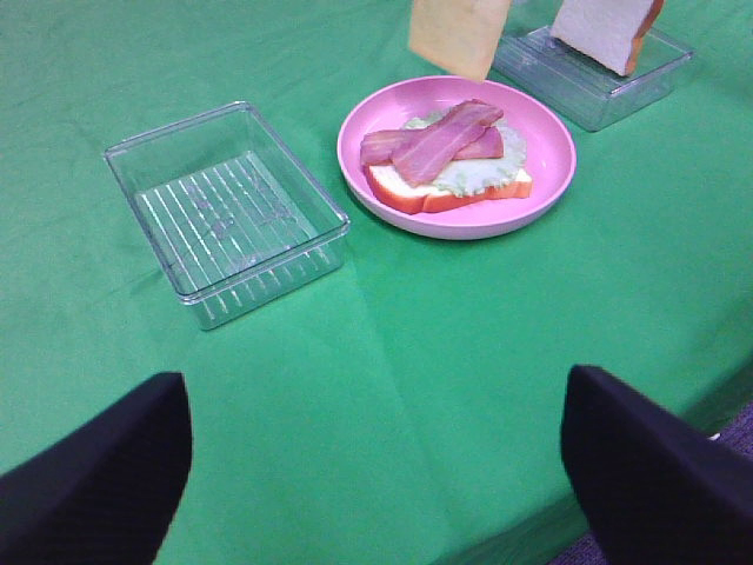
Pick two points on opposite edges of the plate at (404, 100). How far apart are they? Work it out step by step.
Physical size ~ 20.7 cm
Opposite edges: (338, 142), (573, 174)
Size in pixels = sqrt((573 - 338)**2 + (174 - 142)**2) = 237 px
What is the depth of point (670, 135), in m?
0.575
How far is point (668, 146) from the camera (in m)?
0.565
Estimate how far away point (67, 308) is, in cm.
44.1
